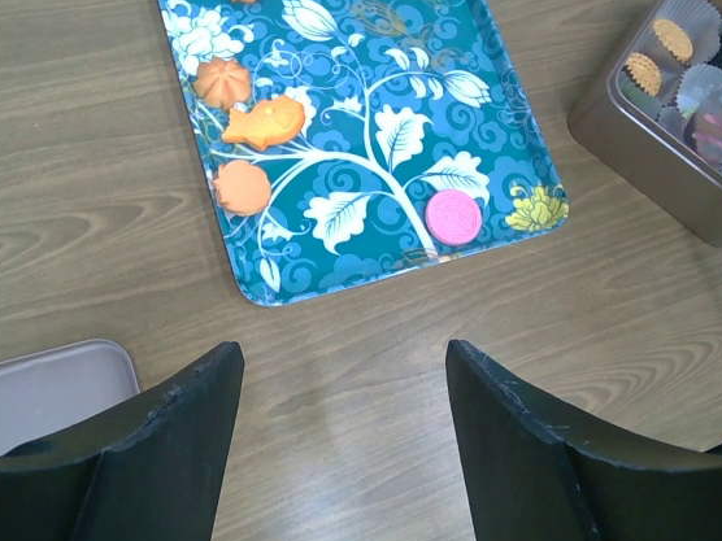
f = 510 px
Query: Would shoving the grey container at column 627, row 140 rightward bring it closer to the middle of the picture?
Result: no
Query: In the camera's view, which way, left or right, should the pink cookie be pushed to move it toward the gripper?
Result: left
